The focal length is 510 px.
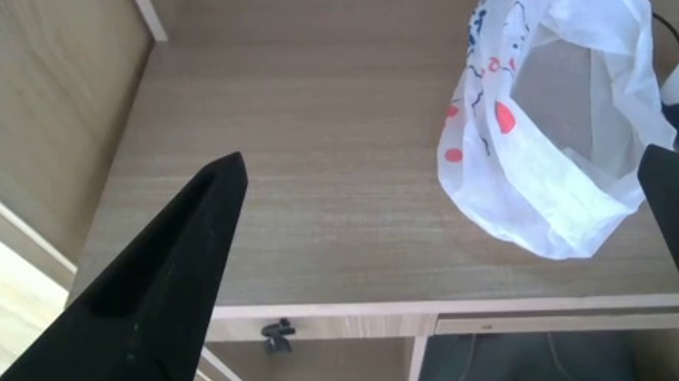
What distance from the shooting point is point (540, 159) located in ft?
1.200

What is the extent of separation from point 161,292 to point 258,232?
365mm

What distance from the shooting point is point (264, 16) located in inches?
23.88

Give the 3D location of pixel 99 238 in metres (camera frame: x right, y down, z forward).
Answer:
(-0.203, 0.041, 0.459)

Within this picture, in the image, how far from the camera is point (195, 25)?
603 millimetres

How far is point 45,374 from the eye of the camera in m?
0.074

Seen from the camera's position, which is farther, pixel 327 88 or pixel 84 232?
pixel 327 88

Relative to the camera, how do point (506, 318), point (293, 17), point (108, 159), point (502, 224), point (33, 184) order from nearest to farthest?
point (502, 224) → point (33, 184) → point (506, 318) → point (108, 159) → point (293, 17)

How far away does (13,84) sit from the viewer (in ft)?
1.328

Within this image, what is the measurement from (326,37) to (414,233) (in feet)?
0.878

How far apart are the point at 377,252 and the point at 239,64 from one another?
27.1cm

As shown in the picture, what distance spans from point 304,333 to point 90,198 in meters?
0.238

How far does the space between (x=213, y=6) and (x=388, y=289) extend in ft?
1.340

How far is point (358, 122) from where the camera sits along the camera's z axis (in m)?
0.509

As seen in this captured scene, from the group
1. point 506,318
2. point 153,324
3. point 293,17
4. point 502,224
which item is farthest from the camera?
point 293,17

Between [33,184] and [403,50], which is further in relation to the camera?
[403,50]

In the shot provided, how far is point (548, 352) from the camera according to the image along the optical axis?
39.73 inches

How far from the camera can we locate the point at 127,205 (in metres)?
0.474

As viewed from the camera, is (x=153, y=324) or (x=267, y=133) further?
(x=267, y=133)

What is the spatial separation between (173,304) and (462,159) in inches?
14.32

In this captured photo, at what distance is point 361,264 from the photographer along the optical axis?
1.393 ft

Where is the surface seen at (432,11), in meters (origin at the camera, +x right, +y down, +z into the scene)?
(0.112, -0.213, 0.597)

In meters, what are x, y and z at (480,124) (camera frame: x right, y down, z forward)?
(0.120, -0.056, 0.423)
